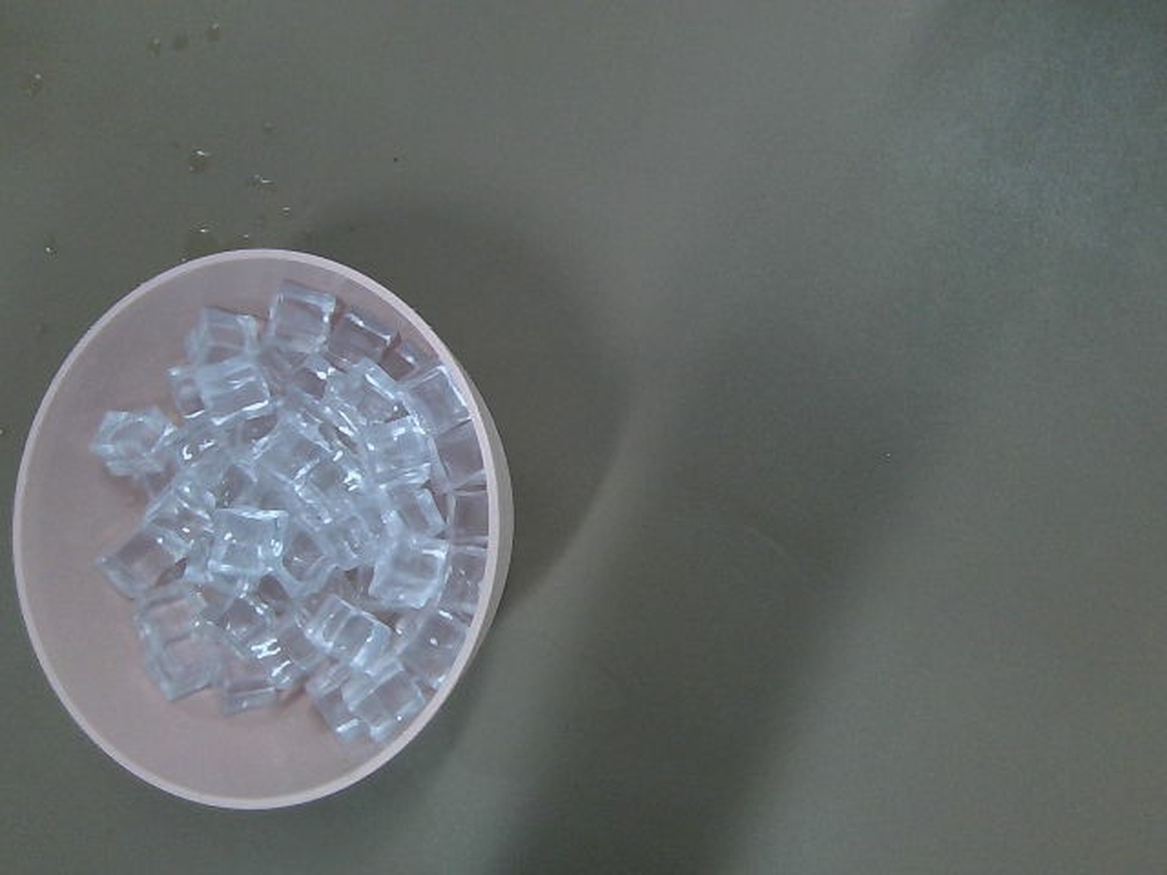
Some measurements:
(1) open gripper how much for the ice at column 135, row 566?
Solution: About 0.027 meters.
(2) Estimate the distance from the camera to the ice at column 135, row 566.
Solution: About 0.352 meters.
